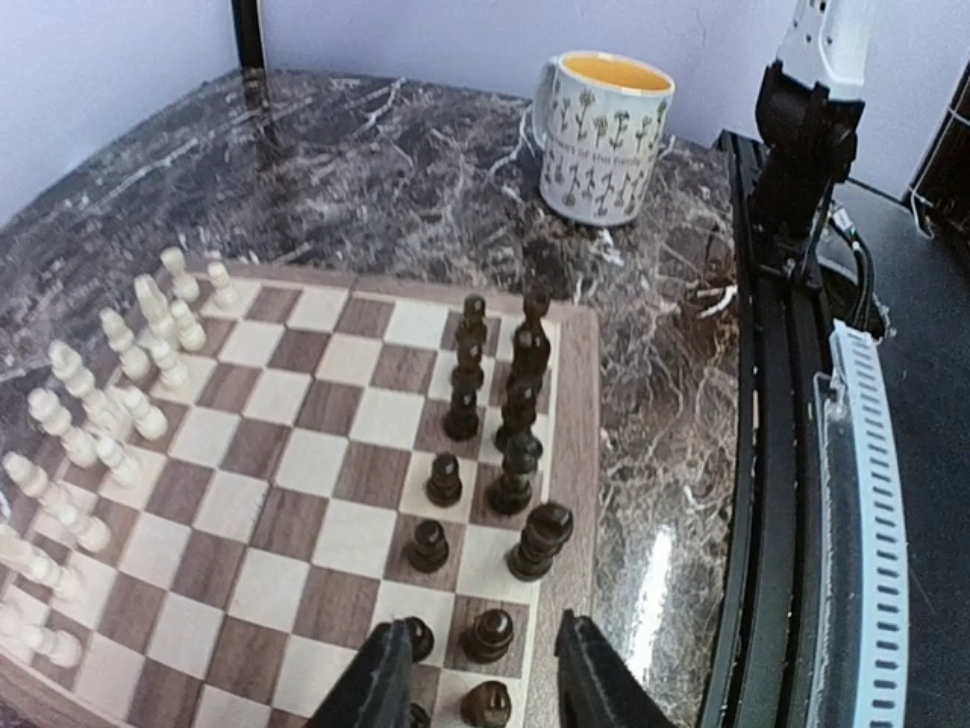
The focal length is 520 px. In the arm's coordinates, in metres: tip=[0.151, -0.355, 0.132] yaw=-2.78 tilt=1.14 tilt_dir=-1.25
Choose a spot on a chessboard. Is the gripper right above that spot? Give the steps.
Chessboard: at (250, 564)
Where the gripper would land: (463, 689)
Error right in the picture ≈ -0.088 m
Error up in the picture ≈ 0.045 m
Picture right, in the arm's axes = (cos(yaw), sin(yaw)) = (cos(-2.78), sin(-2.78)) = (-0.935, -0.354)
Picture up, in the arm's axes = (-sin(yaw), cos(yaw)) = (0.354, -0.935)
Move = error right × picture right + error up × picture up = -0.088 × (-0.935, -0.354) + 0.045 × (0.354, -0.935) = (0.098, -0.011) m
Goal = tip + move = (0.151, -0.355) + (0.098, -0.011) = (0.249, -0.366) m
Length of the move = √(0.098² + (-0.011)²) = 0.099 m
Lined up (within 0.02 m)? 0.099 ≥ 0.02, so no
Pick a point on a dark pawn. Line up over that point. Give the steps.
Dark pawn: at (429, 549)
Where the gripper would land: (463, 689)
Error right in the picture ≈ -0.013 m
Error up in the picture ≈ 0.050 m
Picture right, in the arm's axes = (cos(yaw), sin(yaw)) = (cos(-2.78), sin(-2.78)) = (-0.935, -0.354)
Picture up, in the arm's axes = (-sin(yaw), cos(yaw)) = (0.354, -0.935)
Move = error right × picture right + error up × picture up = -0.013 × (-0.935, -0.354) + 0.050 × (0.354, -0.935) = (0.030, -0.042) m
Goal = tip + move = (0.151, -0.355) + (0.030, -0.042) = (0.181, -0.397) m
Length of the move = √(0.030² + (-0.042)²) = 0.052 m
Lined up to begin with (within 0.02 m)? 0.052 ≥ 0.02, so no
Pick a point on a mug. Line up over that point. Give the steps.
Mug: at (600, 105)
Where the gripper would land: (463, 689)
Error right in the picture ≈ 0.086 m
Error up in the picture ≈ 0.317 m
Picture right, in the arm's axes = (cos(yaw), sin(yaw)) = (cos(-2.78), sin(-2.78)) = (-0.935, -0.354)
Picture up, in the arm's axes = (-sin(yaw), cos(yaw)) = (0.354, -0.935)
Move = error right × picture right + error up × picture up = 0.086 × (-0.935, -0.354) + 0.317 × (0.354, -0.935) = (0.032, -0.327) m
Goal = tip + move = (0.151, -0.355) + (0.032, -0.327) = (0.183, -0.682) m
Length of the move = √(0.032² + (-0.327)²) = 0.329 m
Lined up to begin with (within 0.02 m)? 0.329 ≥ 0.02, so no
